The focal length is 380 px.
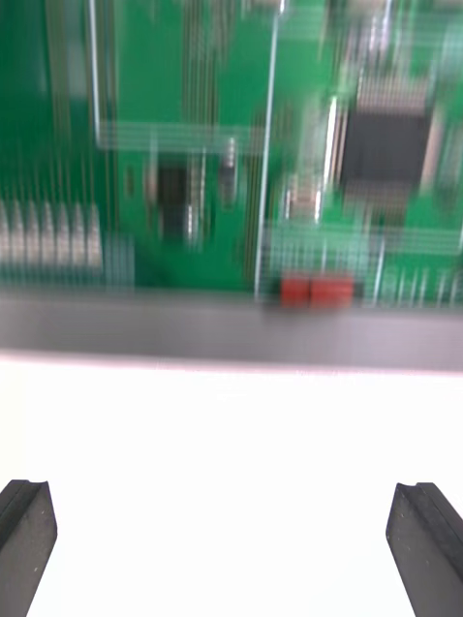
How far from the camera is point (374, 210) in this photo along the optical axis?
1.89 inches

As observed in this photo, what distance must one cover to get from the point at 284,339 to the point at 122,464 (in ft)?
0.702

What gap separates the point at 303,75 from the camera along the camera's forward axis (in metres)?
0.043

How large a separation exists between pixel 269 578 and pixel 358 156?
0.956ft

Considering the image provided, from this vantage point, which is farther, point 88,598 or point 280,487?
point 88,598

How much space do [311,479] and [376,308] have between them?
0.213m

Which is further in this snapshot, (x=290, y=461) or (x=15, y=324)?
(x=290, y=461)

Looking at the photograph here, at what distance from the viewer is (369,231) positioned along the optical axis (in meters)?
0.049

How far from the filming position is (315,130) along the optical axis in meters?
0.045

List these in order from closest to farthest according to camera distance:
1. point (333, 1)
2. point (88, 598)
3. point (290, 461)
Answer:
point (333, 1)
point (290, 461)
point (88, 598)

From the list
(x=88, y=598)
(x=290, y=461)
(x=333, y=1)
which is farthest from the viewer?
(x=88, y=598)

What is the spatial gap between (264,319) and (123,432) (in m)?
0.200

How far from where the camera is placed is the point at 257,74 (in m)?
0.043

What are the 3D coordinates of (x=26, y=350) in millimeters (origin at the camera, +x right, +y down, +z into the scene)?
(-30, 6, 55)

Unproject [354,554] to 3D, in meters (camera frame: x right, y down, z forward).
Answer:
(0.080, 0.162, 0.248)

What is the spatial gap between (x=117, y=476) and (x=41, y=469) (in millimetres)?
48

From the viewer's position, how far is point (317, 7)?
0.041m

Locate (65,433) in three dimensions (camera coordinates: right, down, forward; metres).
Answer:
(-0.100, 0.075, 0.226)

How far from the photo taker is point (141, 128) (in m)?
0.045

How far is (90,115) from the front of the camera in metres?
0.045

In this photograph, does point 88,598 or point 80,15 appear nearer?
point 80,15

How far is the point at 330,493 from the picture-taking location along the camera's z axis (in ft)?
0.778
